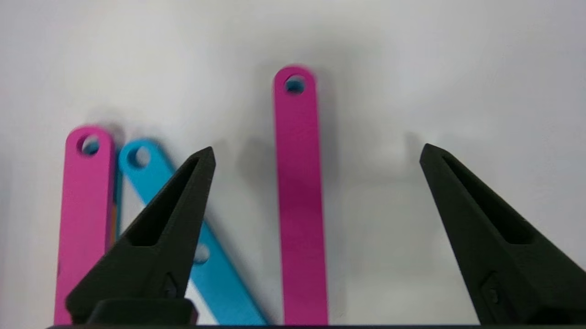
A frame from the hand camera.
For this photo, is point (118,281) or point (448,124) closer to the camera?
Answer: point (118,281)
Need depth of the pink strip @ (300,201) from the camera. Answer in meters. No need to be exact. Digits only.
Answer: 0.13
What depth would a depth sensor at the camera report for point (364,116)? Answer in meters. No need to be exact. Digits only.
Answer: 0.15
I'm checking: point (397,74) further than 0.29 m from the camera? Reply YES or NO.
Answer: NO
Please tell me the depth of point (31,142) as seen from the camera. Answer in meters. No need to be exact. Digits only.
Answer: 0.14
Estimate how far point (120,164) lies from the pink strip @ (300,201) in the physical scene. Answer in meters. No need to be exact. Digits only.
Answer: 0.08
depth of point (120,164)
Answer in meters. No need to be exact. Digits only.
Answer: 0.13
